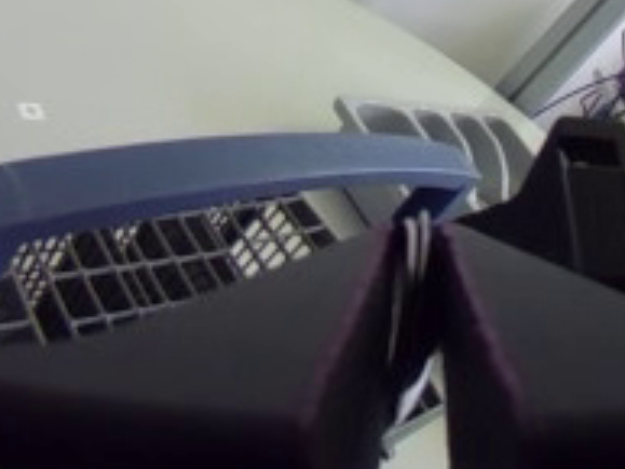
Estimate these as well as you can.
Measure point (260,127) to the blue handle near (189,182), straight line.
44.5 cm.
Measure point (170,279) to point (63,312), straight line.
4.9 cm.
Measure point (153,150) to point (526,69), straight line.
95.1 cm.
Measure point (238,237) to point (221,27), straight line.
41.4 cm.
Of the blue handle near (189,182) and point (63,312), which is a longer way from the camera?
Point (63,312).
